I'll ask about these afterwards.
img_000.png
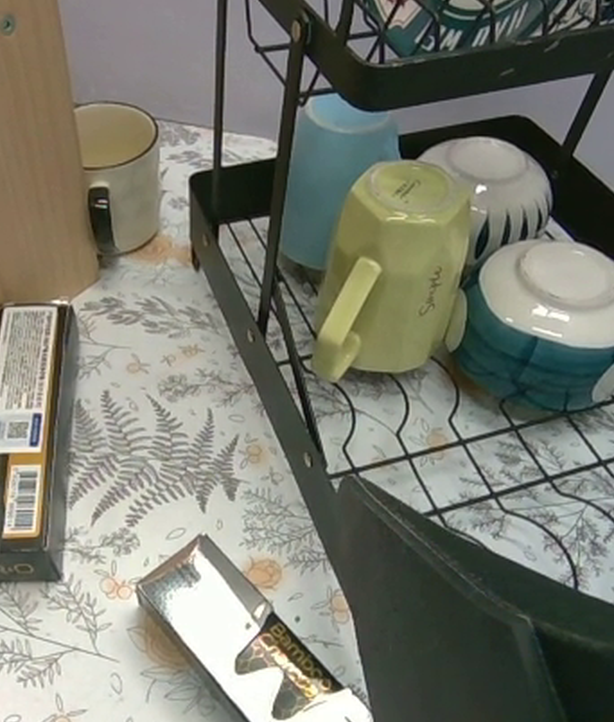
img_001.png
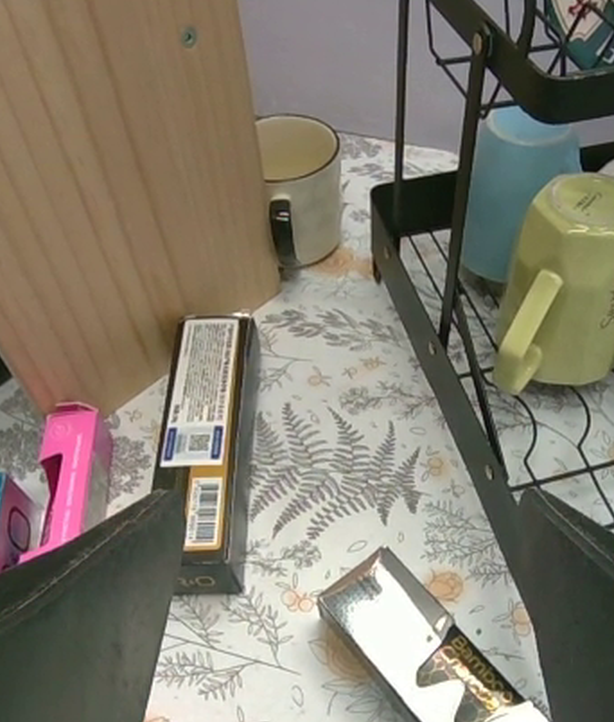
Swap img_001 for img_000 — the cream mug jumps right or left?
Left.
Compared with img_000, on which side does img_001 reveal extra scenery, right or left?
Left.
